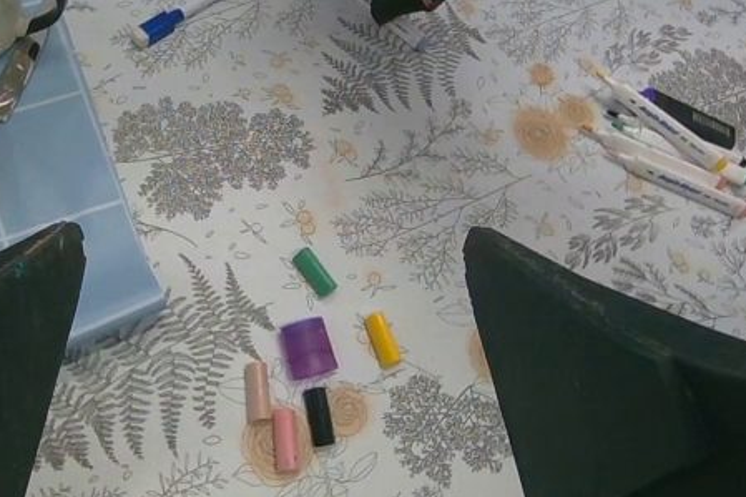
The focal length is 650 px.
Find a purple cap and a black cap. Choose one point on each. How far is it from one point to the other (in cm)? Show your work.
Purple cap: at (304, 339), depth ≈ 36.6 cm
Black cap: at (316, 401), depth ≈ 35.9 cm
Gap in the image plane ≈ 3.3 cm
Depth gap = 36.6 - 35.9 = 0.7 cm
Total distance = sqrt(gap in the image plane^2 + depth gap^2) = sqrt(3.3^2 + 0.7^2) = 3.4 cm
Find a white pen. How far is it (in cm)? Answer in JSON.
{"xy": [637, 165], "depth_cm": 47.3}
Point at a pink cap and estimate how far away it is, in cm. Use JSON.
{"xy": [286, 439], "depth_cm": 34.4}
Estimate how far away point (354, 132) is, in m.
0.453
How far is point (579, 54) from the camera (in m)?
0.526
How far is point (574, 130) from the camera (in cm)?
48.8
